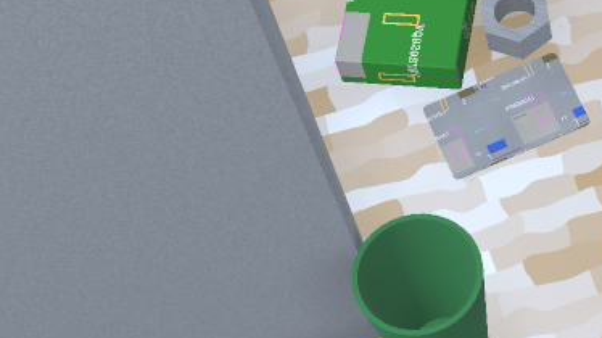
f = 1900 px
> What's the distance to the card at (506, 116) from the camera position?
Close to 111.3cm.
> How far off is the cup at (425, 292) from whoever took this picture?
103.4cm from the camera.
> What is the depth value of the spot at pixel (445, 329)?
It's about 94.2cm away.
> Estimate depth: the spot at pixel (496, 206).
I'd say 108.8cm.
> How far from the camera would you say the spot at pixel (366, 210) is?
Somewhere near 110.5cm.
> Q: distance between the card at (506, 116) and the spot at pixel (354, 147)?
Just about 9.1cm.
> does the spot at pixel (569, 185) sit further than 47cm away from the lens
yes
